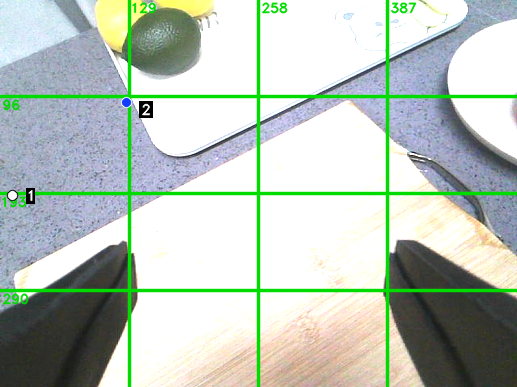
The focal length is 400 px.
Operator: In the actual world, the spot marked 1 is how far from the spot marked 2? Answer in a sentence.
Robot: Going straight from the spot marked 1 to the spot marked 2 covers 0.148m.
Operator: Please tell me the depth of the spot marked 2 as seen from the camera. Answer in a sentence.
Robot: The camera's distance to the spot marked 2 comes out to 0.446m.
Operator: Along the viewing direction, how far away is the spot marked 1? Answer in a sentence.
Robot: By my estimate, the spot marked 1 is 0.390m from the camera.
